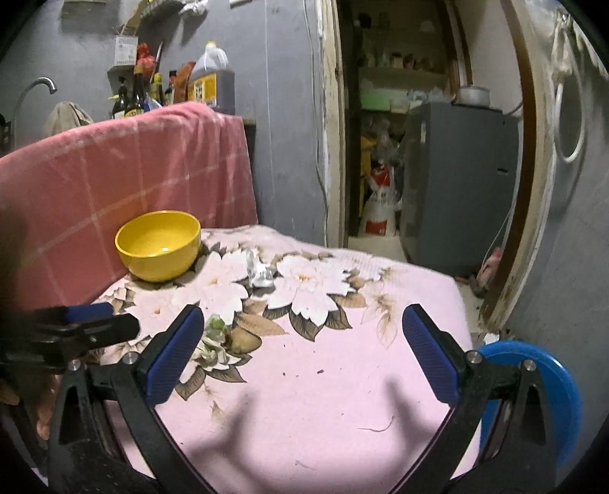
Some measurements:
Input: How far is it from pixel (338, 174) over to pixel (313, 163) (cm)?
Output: 7.8 cm.
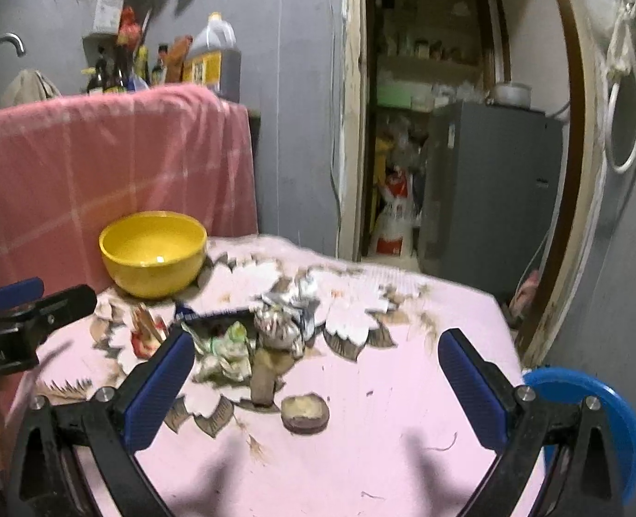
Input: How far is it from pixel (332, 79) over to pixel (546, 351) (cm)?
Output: 106.2 cm.
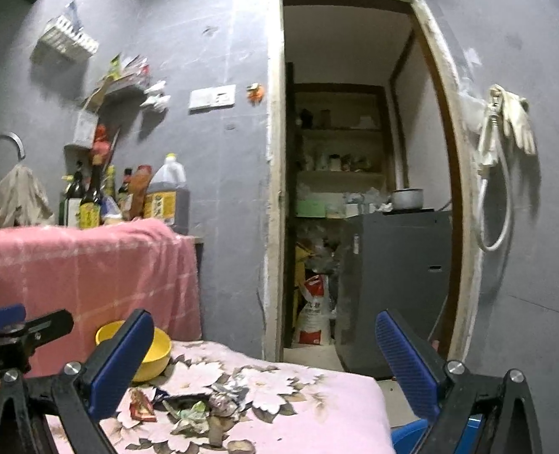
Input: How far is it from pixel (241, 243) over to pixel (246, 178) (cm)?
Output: 20.8 cm.
